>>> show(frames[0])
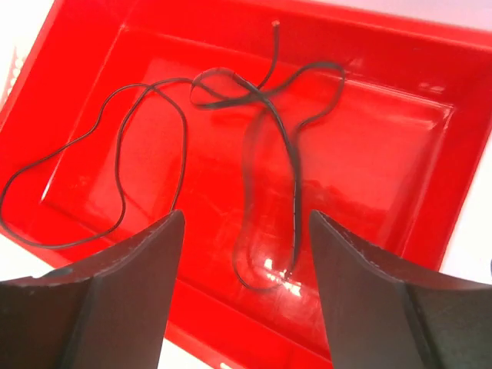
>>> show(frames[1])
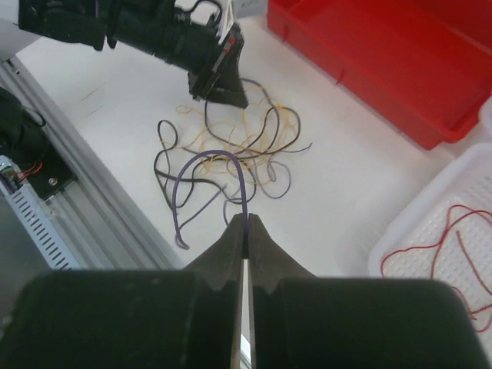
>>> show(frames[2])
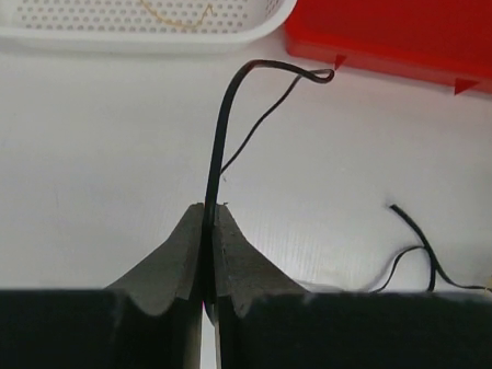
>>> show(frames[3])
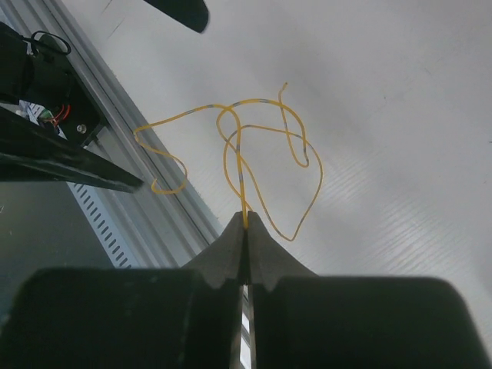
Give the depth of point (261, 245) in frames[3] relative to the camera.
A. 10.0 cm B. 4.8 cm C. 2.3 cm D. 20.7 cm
A.
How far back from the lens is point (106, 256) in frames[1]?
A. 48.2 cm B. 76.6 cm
A.
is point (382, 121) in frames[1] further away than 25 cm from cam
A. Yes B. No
A.
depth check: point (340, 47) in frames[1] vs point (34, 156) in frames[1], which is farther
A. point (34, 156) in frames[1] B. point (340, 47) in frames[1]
B.
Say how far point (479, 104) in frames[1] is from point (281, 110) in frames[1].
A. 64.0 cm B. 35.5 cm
B.
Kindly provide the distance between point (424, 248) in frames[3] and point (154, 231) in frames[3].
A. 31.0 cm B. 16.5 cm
A.
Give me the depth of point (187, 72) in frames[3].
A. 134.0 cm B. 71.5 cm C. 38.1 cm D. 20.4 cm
C.
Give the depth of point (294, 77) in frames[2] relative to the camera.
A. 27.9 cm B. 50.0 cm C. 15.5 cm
B.
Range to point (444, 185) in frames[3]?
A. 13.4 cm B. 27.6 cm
B.
